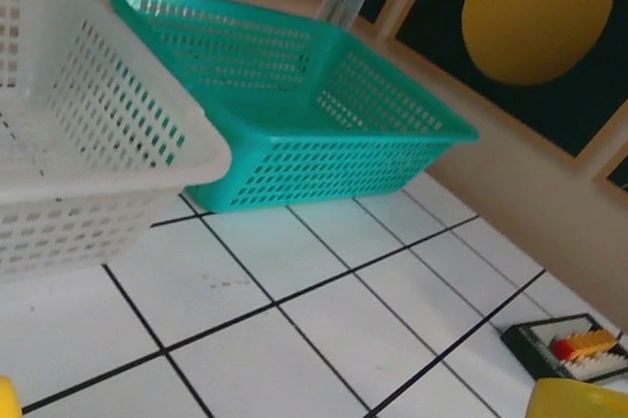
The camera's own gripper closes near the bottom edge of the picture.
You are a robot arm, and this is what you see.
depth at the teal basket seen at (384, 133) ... 17.1 inches.
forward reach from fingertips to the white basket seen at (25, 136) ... 12.5 inches.
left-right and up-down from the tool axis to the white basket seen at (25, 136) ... Left: 7.5 inches and down: 2.0 inches.
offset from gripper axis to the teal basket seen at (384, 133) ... Right: 3.8 inches and down: 2.2 inches.
